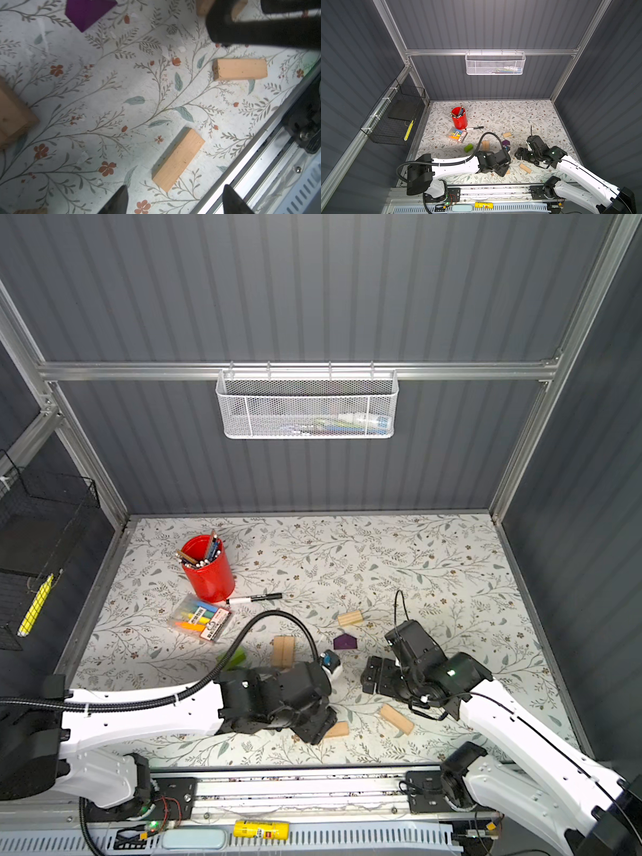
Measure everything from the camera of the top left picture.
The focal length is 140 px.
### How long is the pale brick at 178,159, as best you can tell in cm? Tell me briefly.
Roughly 7.5cm at its longest.

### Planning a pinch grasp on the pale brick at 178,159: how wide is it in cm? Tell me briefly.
Around 2.5cm across.

